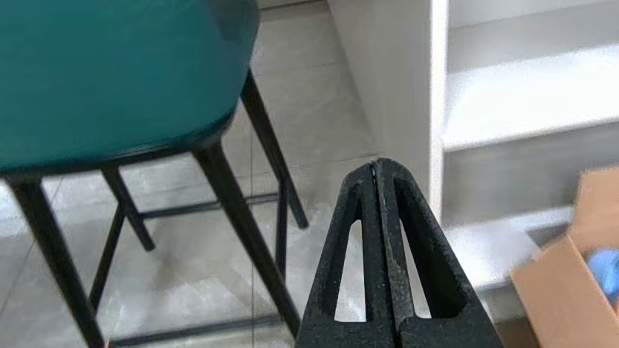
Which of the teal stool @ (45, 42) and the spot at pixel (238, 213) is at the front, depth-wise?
The teal stool @ (45, 42) is nearer.
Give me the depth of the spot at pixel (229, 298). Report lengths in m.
That's 1.063 metres.
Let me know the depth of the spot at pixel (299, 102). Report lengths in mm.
Roughly 1641 millimetres from the viewpoint.
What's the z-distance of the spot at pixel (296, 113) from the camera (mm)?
It's 1599 millimetres away.
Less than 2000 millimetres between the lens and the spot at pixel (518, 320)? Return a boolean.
true
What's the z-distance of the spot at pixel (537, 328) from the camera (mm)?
Close to 728 millimetres.
